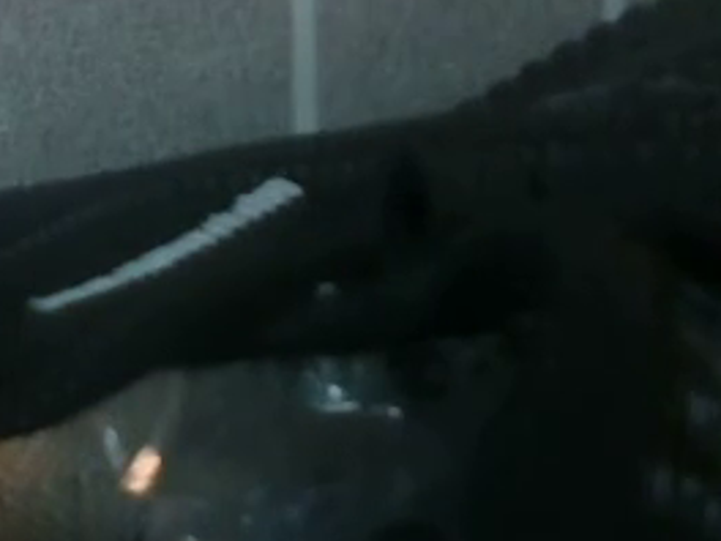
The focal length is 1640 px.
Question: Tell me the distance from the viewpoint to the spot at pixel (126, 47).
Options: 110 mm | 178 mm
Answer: 178 mm

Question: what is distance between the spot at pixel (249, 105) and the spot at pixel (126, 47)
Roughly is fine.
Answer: 15 mm.

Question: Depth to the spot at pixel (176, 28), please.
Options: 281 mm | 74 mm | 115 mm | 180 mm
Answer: 180 mm

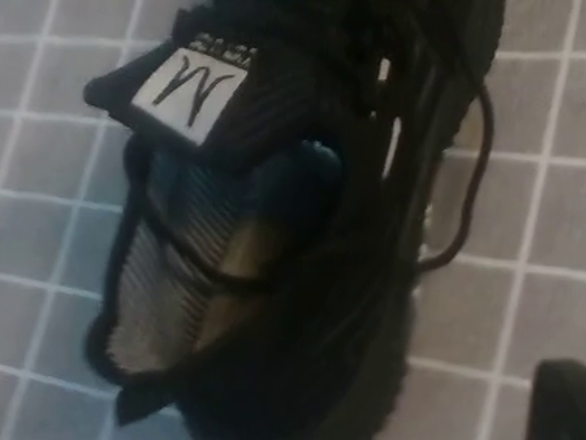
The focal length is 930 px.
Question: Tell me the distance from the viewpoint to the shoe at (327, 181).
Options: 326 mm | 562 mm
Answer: 326 mm

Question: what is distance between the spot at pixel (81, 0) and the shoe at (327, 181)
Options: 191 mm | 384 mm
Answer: 191 mm

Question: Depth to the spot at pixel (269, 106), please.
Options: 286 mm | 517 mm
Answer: 286 mm

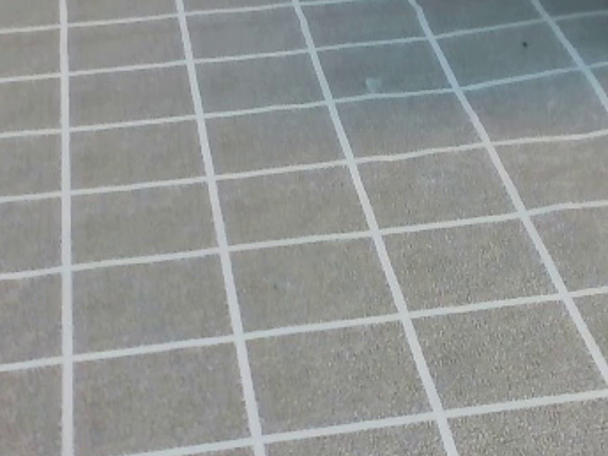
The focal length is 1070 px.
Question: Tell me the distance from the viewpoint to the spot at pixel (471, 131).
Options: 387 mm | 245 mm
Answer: 387 mm

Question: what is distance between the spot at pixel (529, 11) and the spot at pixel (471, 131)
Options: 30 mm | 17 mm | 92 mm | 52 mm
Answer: 92 mm

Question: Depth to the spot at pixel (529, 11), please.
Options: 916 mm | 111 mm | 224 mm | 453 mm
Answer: 453 mm

